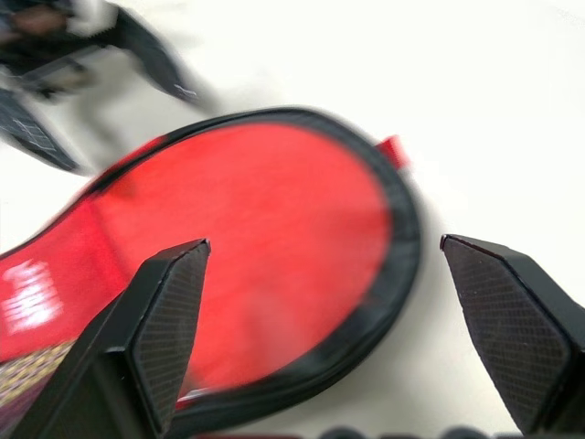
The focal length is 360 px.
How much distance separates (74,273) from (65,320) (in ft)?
0.078

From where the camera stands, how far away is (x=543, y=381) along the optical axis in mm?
63

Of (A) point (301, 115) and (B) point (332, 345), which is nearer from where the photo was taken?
(B) point (332, 345)

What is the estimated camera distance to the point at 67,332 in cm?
16.1

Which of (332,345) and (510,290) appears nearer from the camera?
(510,290)

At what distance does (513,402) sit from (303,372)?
84 millimetres

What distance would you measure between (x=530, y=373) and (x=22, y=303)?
20.4 cm

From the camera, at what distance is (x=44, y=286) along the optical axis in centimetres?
17.5

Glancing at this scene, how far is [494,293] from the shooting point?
0.077 meters

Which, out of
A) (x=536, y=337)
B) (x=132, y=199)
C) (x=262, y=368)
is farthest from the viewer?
(x=132, y=199)

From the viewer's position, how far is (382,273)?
16.3 cm

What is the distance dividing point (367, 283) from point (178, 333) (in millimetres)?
102

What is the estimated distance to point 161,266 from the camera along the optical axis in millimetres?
75

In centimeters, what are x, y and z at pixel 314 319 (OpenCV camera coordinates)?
(1.2, 4.2, 15.2)

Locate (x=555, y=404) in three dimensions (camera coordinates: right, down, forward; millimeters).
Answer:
(46, 32, 61)

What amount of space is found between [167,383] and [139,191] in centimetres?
15.7

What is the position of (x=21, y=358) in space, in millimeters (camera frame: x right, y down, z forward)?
(-116, 60, 155)

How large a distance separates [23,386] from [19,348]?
1.8 centimetres

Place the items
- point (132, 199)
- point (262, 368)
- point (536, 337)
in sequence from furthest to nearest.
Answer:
point (132, 199) → point (262, 368) → point (536, 337)

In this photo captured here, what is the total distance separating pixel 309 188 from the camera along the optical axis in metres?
0.197

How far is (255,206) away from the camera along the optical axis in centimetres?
19.3

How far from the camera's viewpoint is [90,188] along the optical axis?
0.208 m

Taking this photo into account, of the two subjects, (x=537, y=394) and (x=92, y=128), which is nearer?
(x=537, y=394)
